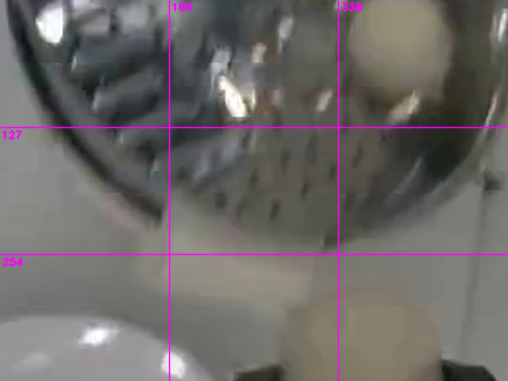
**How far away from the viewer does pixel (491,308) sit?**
approx. 51.6 cm

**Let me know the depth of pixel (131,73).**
approx. 34.6 cm

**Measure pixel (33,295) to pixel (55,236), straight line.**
approx. 4.7 cm

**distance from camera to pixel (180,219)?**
approx. 33.8 cm

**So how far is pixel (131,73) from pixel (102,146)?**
approx. 4.8 cm

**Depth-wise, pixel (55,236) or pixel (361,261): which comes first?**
pixel (55,236)

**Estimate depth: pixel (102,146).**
approx. 33.2 cm

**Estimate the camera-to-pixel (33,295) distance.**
approx. 43.1 cm

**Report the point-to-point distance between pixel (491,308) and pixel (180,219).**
approx. 34.6 cm

